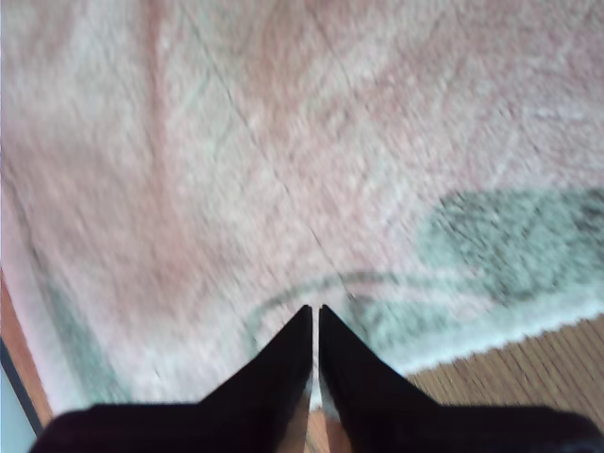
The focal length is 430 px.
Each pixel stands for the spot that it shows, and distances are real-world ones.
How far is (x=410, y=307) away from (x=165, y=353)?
10.1 centimetres

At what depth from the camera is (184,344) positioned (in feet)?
0.573

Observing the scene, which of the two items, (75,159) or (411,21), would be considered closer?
(411,21)

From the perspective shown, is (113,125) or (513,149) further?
(113,125)

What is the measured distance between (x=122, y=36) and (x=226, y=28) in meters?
0.043

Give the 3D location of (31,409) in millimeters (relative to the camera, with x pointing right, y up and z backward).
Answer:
(-125, -81, -192)

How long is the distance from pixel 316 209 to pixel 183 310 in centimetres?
6.9

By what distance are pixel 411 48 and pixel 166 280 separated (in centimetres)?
12.9

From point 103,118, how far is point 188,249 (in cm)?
6.3

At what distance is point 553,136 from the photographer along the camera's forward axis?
144 millimetres

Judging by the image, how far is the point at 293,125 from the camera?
0.513 ft

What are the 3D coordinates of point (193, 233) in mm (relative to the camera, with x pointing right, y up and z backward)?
(-45, -2, -170)

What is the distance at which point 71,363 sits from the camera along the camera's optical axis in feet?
0.610

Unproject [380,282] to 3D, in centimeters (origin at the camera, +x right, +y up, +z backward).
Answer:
(2.7, -2.0, -15.8)

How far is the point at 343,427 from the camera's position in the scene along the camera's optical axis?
0.289 ft

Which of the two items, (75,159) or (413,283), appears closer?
(413,283)

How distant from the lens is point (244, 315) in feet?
0.552

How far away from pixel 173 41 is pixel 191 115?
28 mm

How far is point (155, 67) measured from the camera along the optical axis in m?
0.163

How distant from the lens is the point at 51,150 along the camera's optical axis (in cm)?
18.1

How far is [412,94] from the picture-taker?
0.499 ft
